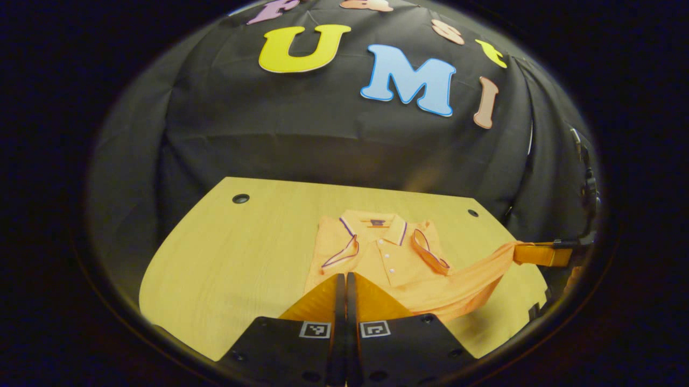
> Estimate the camera's range to pixel (x=366, y=286). In m, please. Return JSON.
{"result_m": 0.115}
> Pixel (x=308, y=249) — depth (m)? Return JSON.
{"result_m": 0.352}
> What's the depth of pixel (x=486, y=145) in this frame (m)? Return JSON.
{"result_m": 0.594}
